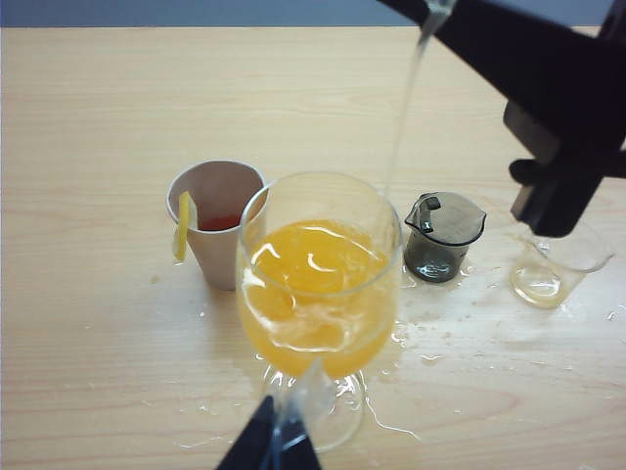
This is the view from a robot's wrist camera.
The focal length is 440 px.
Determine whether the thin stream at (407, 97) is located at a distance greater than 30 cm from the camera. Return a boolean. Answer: True
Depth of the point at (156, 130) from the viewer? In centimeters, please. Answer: 51.6
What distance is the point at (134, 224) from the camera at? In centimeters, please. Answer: 42.9
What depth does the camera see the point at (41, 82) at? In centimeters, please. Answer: 57.0
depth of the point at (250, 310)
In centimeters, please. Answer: 19.1
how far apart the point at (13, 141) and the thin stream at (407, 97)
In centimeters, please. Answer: 46.2
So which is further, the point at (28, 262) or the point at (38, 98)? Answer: point at (38, 98)
